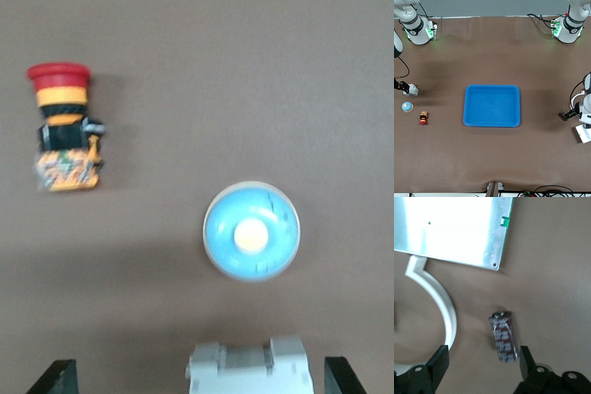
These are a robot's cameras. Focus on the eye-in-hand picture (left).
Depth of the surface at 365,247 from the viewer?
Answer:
The depth is 27.6 cm.
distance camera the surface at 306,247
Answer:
Its depth is about 28.1 cm.
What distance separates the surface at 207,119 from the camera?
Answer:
28.6 cm from the camera.
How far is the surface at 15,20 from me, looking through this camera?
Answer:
Maybe 29.8 cm.
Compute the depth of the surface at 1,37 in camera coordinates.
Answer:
Approximately 29.9 cm.
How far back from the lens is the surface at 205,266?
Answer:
28.8 cm, roughly.
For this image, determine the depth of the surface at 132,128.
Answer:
About 29.1 cm.
